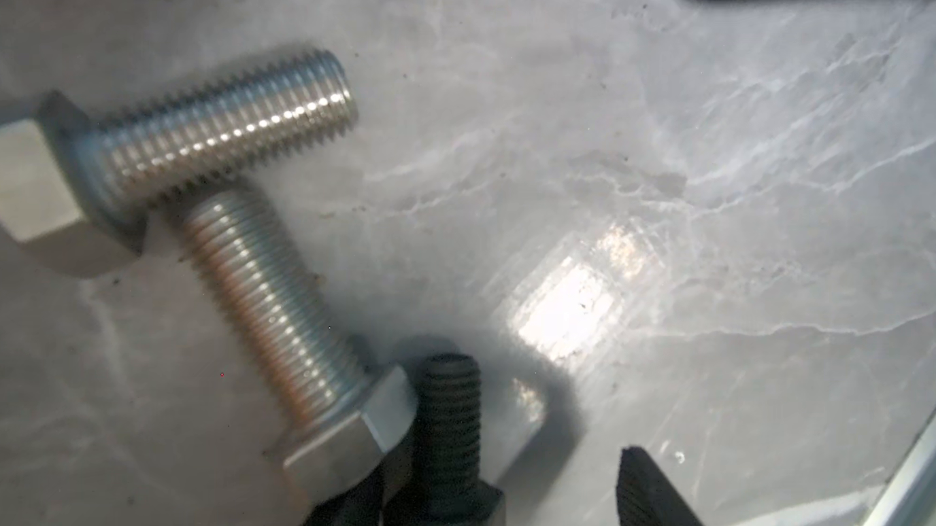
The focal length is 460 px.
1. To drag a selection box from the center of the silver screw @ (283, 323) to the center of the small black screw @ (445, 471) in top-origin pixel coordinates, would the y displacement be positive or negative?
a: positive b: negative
a: positive
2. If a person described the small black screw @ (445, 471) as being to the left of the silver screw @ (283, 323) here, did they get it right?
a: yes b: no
b: no
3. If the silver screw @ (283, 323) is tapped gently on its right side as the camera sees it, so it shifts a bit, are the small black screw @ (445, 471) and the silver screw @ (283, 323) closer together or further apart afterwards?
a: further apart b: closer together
a: further apart
